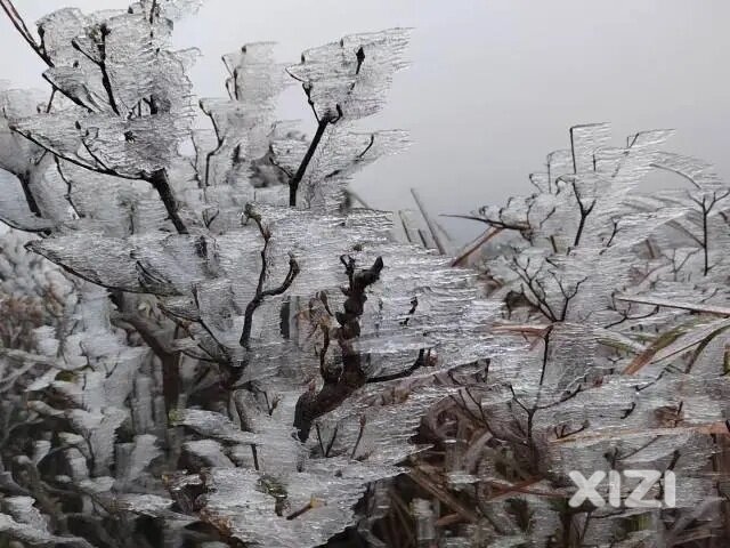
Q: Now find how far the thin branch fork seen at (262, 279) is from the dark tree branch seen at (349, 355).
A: 0.15 m.
